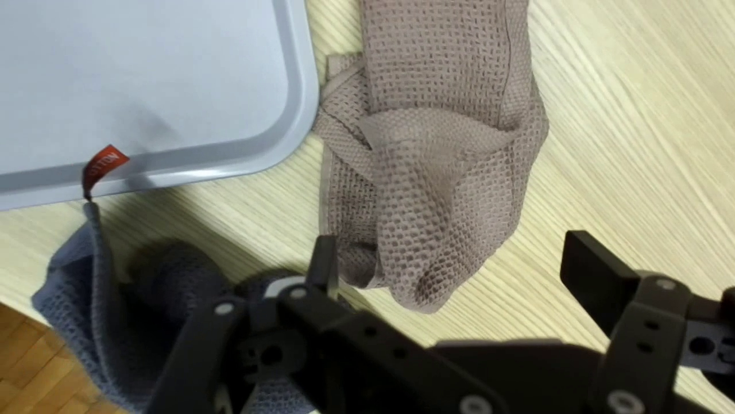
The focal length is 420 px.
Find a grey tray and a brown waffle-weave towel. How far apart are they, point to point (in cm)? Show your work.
Grey tray: at (174, 79), depth ≈ 26.1 cm
Brown waffle-weave towel: at (432, 124), depth ≈ 22.4 cm
Offset across the image ≈ 15.9 cm
Depth offset = 26.1 - 22.4 = 3.7 cm
Distance = √(offset across the image² + depth offset²) = √(15.9² + 3.7²) = 16.3 cm
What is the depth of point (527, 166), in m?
0.27
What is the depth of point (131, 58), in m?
0.26
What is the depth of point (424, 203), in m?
0.22
